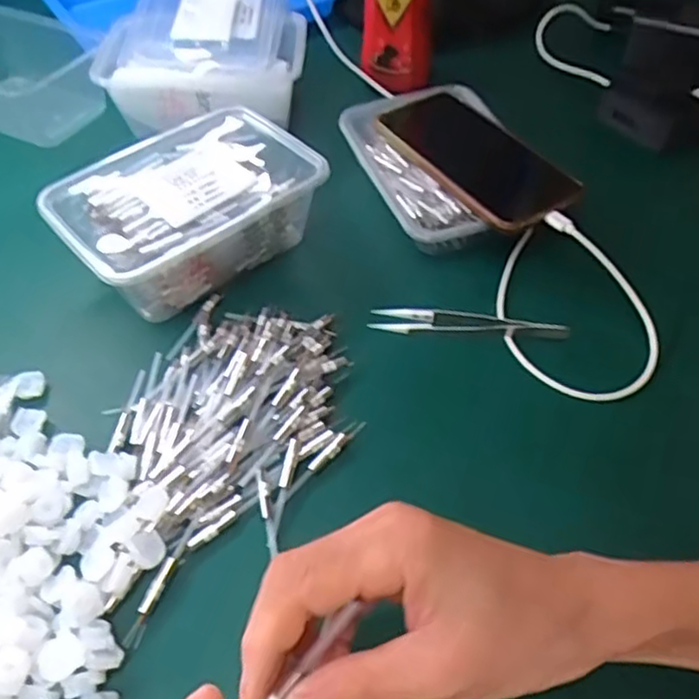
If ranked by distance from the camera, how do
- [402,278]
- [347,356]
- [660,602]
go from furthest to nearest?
1. [402,278]
2. [347,356]
3. [660,602]

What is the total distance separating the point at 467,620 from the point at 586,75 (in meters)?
0.56

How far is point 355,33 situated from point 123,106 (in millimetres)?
285

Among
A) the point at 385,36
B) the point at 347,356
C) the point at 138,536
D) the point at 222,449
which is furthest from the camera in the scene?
the point at 385,36

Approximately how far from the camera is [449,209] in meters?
0.49

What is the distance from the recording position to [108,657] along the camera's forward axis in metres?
0.31

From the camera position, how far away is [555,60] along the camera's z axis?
0.65 metres

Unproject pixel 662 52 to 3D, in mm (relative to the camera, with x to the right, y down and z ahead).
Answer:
(312, -297, 682)

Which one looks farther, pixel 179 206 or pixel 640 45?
pixel 640 45

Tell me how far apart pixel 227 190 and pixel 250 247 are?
41mm

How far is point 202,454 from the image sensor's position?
38.1cm

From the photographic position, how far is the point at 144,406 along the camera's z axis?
410mm

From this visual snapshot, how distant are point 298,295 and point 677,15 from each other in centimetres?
64.2

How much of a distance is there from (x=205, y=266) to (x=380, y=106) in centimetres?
22.3

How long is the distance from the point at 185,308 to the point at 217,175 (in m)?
0.09

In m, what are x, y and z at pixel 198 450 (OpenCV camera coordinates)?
(-0.084, 0.056, 0.381)

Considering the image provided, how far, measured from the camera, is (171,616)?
0.34 meters

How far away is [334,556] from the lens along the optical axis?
23.1 centimetres

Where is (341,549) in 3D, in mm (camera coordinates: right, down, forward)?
(-3, 68, 232)

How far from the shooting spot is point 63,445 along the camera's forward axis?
1.287ft

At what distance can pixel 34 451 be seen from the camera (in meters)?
0.39

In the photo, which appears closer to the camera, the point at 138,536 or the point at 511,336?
the point at 138,536

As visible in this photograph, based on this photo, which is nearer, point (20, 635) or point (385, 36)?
point (20, 635)
